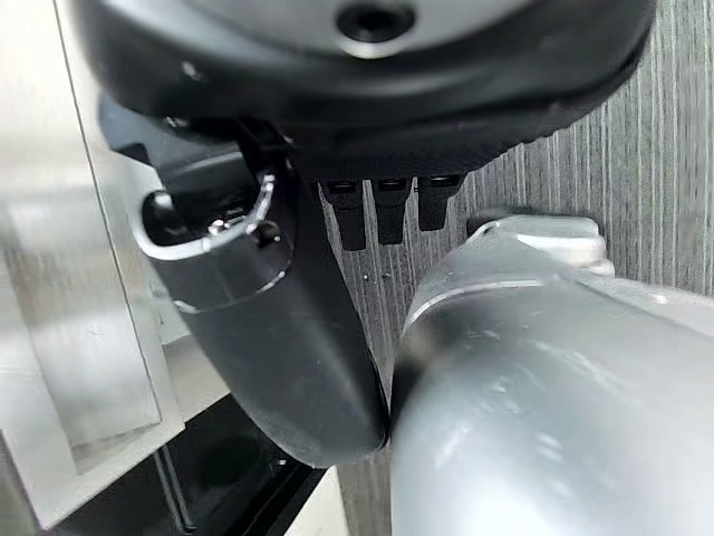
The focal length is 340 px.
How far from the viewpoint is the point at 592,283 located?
11.9 cm

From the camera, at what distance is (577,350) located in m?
0.085

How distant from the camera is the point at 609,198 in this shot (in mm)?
510

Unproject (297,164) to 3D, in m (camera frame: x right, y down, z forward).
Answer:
(-0.012, -0.023, 0.068)

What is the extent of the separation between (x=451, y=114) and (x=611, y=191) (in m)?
0.597

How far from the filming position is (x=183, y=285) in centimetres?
5.7

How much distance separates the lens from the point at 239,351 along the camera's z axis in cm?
6.7

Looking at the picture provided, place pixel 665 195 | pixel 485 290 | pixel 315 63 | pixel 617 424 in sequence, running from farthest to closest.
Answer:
1. pixel 665 195
2. pixel 485 290
3. pixel 617 424
4. pixel 315 63

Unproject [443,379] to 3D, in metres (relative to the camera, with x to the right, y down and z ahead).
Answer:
(0.021, 0.025, 0.083)

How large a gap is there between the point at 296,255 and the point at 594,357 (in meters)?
0.075

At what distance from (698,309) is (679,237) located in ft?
1.645

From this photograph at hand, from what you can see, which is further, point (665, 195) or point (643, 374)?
point (665, 195)

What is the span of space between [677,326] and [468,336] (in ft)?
0.181

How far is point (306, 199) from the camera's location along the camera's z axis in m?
0.067

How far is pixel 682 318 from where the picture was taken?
9.7 cm

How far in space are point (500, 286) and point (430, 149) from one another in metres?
0.080

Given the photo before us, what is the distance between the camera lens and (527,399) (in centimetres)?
7.6

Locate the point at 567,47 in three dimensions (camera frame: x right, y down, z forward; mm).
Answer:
(28, -31, 44)

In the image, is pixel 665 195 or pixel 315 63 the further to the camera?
pixel 665 195

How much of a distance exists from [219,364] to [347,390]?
29 millimetres

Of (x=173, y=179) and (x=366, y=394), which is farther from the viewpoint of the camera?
(x=366, y=394)

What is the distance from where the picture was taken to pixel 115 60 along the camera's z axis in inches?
1.74

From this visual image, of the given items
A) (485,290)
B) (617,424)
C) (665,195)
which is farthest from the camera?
(665,195)
